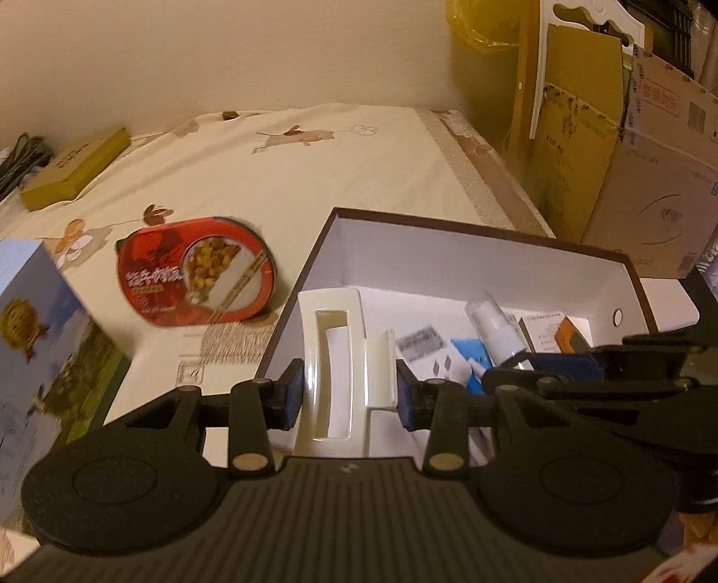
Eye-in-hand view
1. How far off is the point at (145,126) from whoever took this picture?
90.3 centimetres
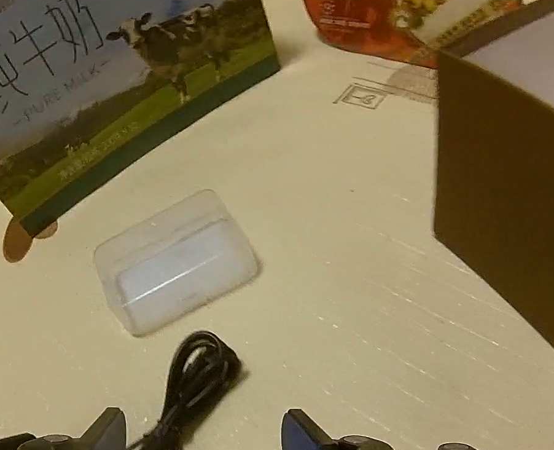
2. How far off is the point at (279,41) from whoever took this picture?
46.3 centimetres
